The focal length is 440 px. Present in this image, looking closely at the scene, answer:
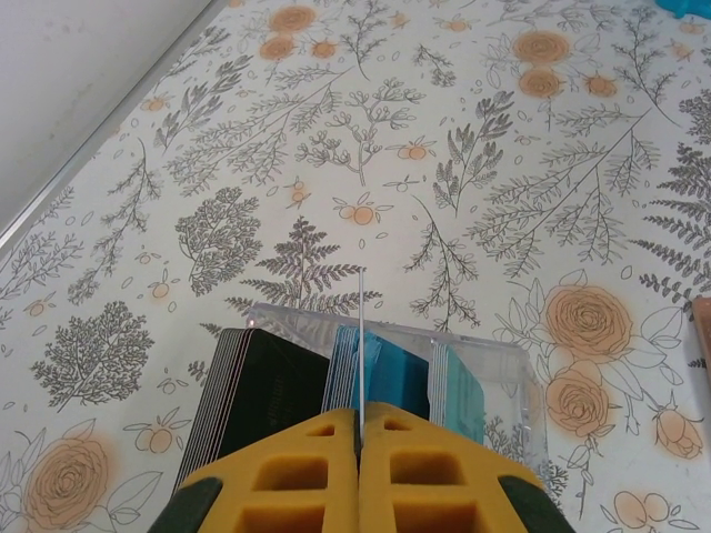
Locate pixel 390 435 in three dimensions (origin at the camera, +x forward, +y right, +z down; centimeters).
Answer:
(7.6, 0.7, 3.0)

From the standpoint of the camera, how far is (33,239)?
0.897 feet

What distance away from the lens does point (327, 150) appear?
28.6cm

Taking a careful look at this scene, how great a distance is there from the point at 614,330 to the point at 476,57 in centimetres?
21.9

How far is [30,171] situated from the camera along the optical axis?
334 millimetres

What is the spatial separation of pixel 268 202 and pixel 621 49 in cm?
27.2

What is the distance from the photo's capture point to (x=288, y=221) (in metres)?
0.260

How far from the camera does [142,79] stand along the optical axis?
352 millimetres

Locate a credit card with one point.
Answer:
[362, 333]

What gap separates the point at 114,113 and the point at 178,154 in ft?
0.278

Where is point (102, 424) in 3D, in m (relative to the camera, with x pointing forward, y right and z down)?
(0.209, -0.120, 0.076)

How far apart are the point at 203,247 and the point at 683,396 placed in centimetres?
25.1

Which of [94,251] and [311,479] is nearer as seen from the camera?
[311,479]

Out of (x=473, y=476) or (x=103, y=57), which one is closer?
(x=473, y=476)

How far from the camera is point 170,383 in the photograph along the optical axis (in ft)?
0.708

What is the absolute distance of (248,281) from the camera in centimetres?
24.1

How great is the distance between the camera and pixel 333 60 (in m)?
0.334

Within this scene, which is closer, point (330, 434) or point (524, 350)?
point (330, 434)
